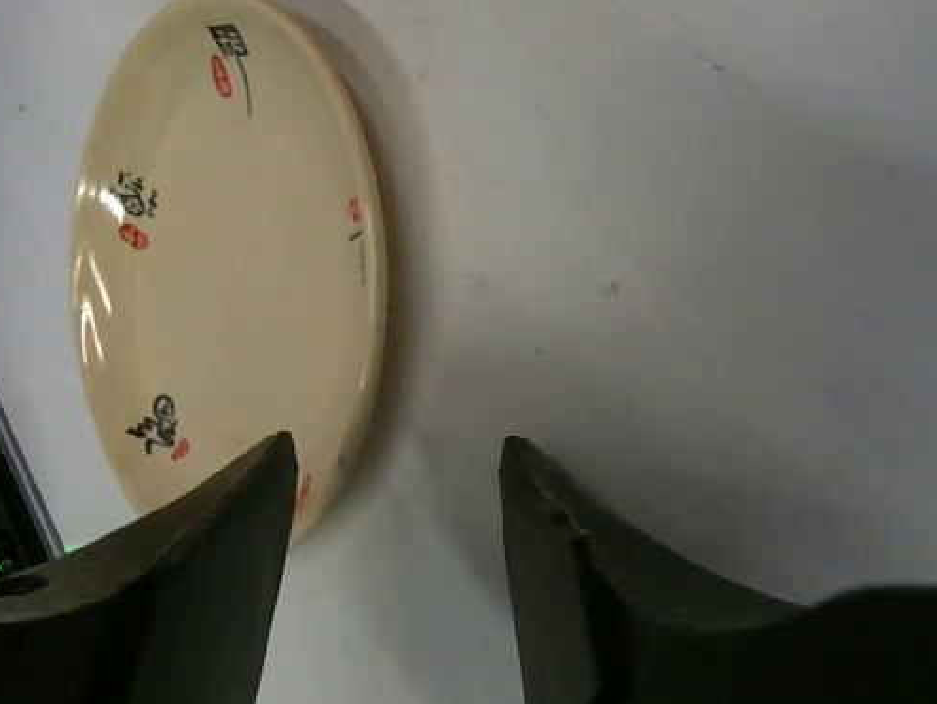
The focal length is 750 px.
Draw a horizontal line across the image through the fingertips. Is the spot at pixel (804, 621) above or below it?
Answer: below
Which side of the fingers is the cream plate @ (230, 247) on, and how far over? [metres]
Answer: 0.05 metres to the left
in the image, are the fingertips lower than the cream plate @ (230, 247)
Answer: yes
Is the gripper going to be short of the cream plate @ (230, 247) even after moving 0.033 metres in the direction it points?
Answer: yes
